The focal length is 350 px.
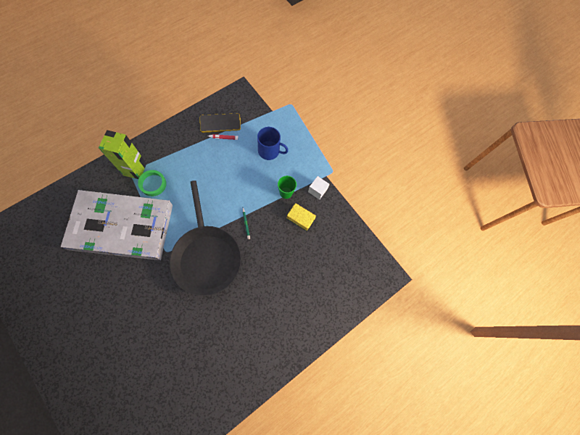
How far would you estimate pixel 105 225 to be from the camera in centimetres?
119.8

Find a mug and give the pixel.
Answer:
(270, 140)

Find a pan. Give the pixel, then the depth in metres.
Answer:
(204, 257), 1.235 metres

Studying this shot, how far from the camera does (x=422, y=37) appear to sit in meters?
2.43

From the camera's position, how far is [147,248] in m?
1.18

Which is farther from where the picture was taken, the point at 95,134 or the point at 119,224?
the point at 95,134

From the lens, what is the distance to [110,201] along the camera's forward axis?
1.23 metres

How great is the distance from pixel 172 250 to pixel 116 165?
0.36 m

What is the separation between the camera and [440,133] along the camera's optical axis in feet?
7.22

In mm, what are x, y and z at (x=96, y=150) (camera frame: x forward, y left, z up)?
(2013, 1106, 384)

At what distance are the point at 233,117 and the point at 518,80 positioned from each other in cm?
207.7

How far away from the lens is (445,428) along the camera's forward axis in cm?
169.3

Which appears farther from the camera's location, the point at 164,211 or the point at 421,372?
the point at 421,372

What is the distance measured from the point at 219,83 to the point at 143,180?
3.780 feet

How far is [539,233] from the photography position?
6.686ft

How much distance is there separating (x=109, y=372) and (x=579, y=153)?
2179 millimetres

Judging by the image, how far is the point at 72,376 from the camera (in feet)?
3.60

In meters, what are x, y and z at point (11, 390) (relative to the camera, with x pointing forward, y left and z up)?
(0.983, 0.779, -0.483)

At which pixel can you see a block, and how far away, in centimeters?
(318, 188), 128.9 centimeters

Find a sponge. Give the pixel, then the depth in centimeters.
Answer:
[301, 217], 126.7 centimeters

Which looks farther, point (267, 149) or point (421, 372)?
point (421, 372)
